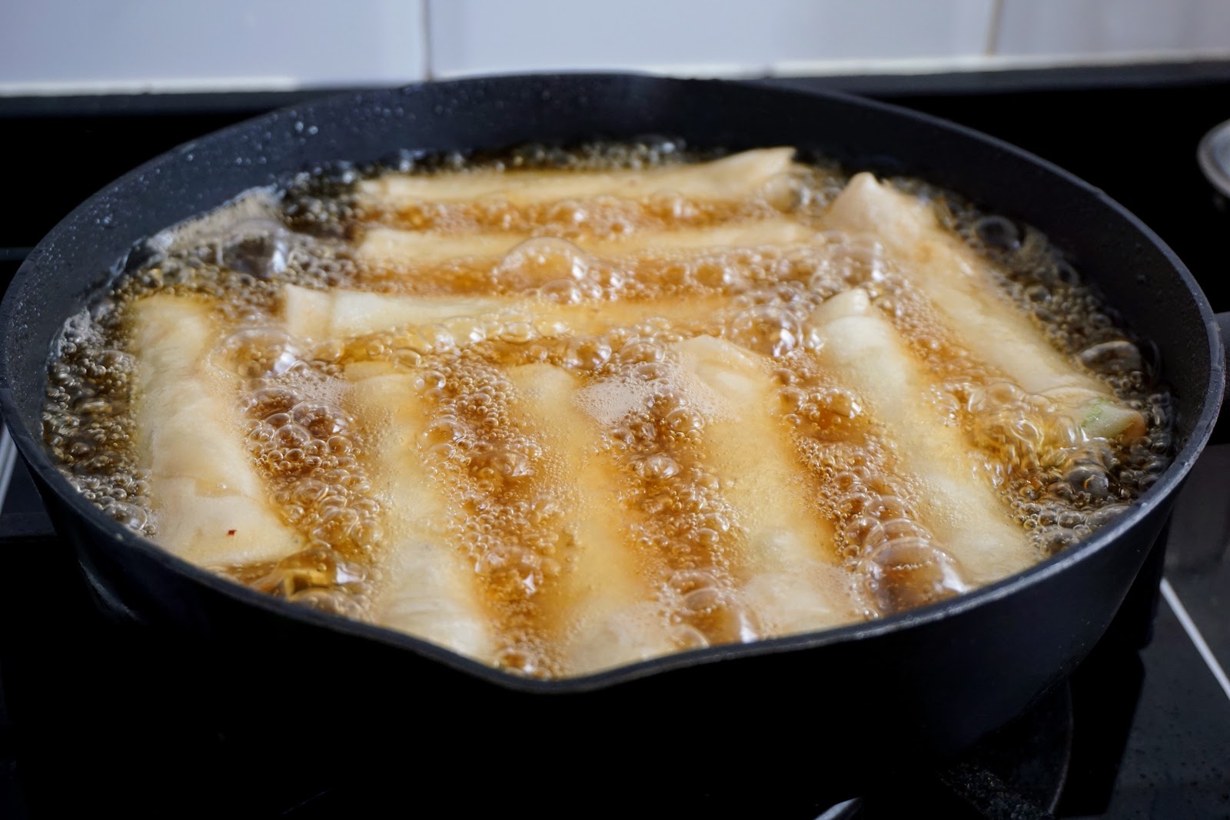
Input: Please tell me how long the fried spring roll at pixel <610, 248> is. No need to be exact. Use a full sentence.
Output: In the real world, the longest dimension of the fried spring roll at pixel <610, 248> is about 0.12 meters.
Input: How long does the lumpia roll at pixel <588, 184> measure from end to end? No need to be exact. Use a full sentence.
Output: Along its longest axis, the lumpia roll at pixel <588, 184> measures 0.12 meters.
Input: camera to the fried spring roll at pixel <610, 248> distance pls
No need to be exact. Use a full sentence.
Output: The fried spring roll at pixel <610, 248> is at a depth of 0.49 meters.
